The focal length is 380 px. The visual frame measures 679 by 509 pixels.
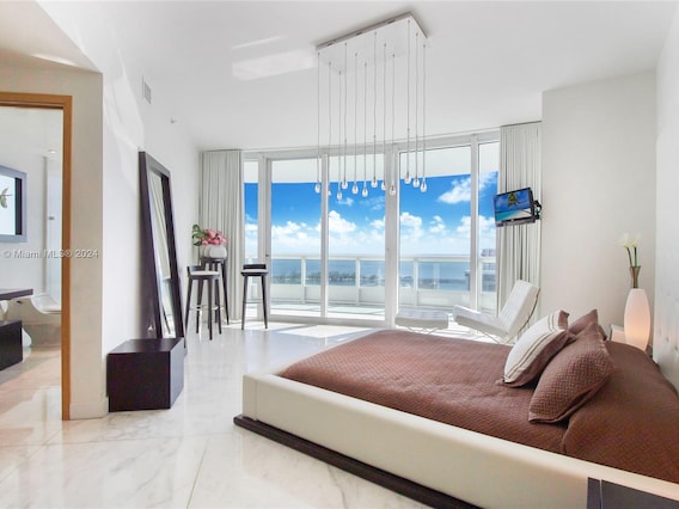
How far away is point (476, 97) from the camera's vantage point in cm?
389

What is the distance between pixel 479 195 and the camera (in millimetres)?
5111

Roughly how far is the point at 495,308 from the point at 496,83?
274cm

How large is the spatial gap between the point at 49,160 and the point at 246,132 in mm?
2276

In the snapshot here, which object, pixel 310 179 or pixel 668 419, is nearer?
pixel 668 419

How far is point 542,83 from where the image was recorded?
357 cm

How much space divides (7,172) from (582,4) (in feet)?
15.7

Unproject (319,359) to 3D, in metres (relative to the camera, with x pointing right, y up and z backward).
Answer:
(-0.13, -0.67, -2.41)

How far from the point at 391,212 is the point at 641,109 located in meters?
2.91

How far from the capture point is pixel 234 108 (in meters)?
4.16

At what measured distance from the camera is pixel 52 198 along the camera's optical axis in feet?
11.2

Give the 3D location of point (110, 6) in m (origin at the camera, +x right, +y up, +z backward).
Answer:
(-1.47, 1.59, -2.36)

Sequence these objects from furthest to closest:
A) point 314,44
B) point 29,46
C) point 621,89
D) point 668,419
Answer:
point 621,89 > point 314,44 > point 29,46 > point 668,419

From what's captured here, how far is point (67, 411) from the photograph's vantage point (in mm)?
2377

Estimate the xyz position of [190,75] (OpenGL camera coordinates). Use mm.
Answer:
(-1365, 1636, -3397)

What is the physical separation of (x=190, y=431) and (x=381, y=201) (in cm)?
419

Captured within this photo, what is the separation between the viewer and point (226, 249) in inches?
226

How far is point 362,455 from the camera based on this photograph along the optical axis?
1826mm

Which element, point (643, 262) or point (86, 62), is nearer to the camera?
point (86, 62)

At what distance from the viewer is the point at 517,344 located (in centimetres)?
212

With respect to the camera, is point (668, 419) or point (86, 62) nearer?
point (668, 419)

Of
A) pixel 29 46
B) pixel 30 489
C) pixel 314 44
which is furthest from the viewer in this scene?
pixel 314 44

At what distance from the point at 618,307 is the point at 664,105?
1.70 meters
